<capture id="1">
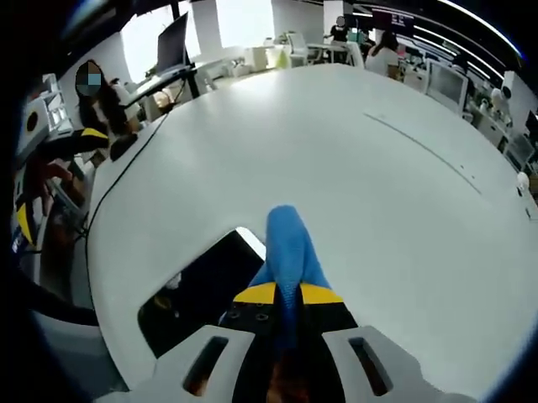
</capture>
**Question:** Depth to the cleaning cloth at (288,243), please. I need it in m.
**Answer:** 0.126 m

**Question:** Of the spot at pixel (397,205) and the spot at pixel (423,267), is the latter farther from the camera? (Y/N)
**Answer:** N

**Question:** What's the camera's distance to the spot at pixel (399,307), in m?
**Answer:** 0.108 m

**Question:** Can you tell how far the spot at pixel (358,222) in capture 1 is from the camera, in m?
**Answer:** 0.162 m

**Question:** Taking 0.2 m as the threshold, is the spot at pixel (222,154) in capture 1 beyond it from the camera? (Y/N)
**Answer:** Y

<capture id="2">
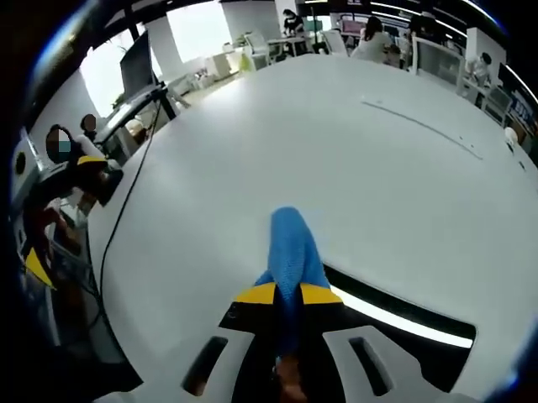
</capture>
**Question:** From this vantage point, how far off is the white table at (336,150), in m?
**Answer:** 0.214 m

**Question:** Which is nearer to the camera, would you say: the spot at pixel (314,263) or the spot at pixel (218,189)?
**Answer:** The spot at pixel (314,263)

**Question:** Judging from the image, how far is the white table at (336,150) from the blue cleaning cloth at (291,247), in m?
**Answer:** 0.153 m

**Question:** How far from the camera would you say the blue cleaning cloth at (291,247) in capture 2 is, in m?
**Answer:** 0.119 m

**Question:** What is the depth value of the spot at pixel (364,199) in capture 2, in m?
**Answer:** 0.168 m

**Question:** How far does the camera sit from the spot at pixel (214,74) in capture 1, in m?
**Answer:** 3.574 m

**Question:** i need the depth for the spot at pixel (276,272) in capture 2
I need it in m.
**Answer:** 0.111 m

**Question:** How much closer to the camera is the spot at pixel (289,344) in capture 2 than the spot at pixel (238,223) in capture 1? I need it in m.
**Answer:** 0.087 m

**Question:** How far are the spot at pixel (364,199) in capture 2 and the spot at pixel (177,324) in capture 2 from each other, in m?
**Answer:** 0.227 m

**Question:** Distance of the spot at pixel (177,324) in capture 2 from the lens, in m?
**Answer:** 0.124 m

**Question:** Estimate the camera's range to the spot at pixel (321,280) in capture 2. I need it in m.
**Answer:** 0.112 m

